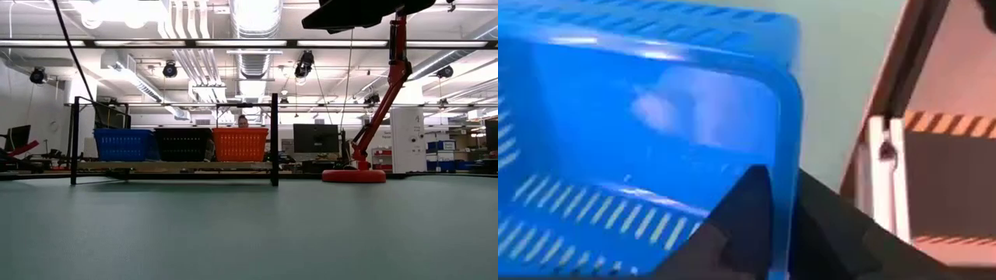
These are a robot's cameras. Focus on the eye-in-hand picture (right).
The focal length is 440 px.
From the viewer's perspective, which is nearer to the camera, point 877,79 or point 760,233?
point 760,233

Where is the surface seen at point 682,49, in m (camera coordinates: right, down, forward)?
(-0.012, -0.017, 0.081)

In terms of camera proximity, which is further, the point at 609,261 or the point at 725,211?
the point at 609,261

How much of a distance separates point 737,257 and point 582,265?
13.1 cm

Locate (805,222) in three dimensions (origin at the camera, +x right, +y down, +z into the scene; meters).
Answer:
(0.010, 0.015, 0.080)

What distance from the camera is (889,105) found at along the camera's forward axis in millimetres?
229

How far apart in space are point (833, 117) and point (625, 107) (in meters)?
0.104

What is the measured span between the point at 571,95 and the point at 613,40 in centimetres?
11.7

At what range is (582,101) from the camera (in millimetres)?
190

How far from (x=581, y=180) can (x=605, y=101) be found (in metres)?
0.046

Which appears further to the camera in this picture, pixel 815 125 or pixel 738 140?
pixel 815 125

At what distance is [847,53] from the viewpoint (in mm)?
207

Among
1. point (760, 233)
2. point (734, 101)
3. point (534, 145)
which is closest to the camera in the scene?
point (760, 233)

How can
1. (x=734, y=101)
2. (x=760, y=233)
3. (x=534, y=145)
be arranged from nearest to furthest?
(x=760, y=233) < (x=734, y=101) < (x=534, y=145)

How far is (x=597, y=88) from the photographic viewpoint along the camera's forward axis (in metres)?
0.185

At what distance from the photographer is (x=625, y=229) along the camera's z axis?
7.50 inches

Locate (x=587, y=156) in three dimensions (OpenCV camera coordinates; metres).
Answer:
(-0.075, 0.007, 0.204)

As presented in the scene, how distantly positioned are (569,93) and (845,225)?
0.499ft

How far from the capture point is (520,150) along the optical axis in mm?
198

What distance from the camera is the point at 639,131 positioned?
0.192 meters

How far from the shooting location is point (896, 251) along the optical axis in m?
0.066

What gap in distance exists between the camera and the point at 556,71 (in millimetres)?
184

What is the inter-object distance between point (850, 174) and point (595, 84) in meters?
0.140
